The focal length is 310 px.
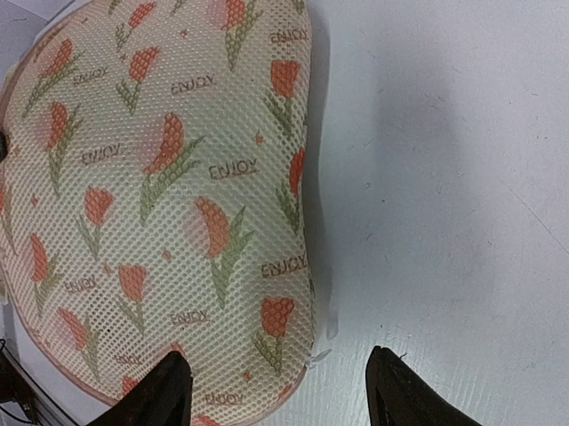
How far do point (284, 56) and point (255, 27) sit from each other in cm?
2.3

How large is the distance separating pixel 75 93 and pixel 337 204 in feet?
0.538

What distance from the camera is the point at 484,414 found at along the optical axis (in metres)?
0.127

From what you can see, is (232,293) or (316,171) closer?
(232,293)

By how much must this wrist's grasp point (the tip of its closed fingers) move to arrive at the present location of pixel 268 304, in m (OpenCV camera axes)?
(-0.005, -0.009, 0.043)

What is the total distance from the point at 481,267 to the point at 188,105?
175mm

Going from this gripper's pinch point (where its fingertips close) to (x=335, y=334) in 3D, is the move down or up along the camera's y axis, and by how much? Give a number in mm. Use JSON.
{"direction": "down", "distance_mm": 21}

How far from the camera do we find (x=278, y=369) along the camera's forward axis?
0.136 metres

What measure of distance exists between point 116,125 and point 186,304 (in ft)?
0.316

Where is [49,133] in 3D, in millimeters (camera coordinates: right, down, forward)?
(-124, -44, 130)

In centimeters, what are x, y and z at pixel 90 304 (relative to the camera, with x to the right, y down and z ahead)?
(-10.2, 5.0, 14.0)

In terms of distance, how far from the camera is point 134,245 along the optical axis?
0.453 ft

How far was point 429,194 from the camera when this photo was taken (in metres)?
0.156

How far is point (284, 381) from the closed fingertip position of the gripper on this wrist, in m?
0.052

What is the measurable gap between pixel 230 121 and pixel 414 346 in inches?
6.14

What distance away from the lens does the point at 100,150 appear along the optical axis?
0.133 metres

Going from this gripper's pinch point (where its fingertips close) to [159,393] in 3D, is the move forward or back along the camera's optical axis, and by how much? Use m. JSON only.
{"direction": "back", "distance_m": 0.024}

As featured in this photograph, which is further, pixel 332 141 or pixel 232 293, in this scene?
pixel 332 141

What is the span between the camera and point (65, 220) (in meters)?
0.134

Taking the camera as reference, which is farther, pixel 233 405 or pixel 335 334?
pixel 335 334

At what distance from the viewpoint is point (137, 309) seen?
5.57 inches

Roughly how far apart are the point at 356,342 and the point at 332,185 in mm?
94

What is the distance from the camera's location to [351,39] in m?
0.181

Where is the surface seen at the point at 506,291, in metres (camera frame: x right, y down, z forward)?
(0.126, 0.043, 0.133)

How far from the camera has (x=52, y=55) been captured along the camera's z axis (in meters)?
0.133
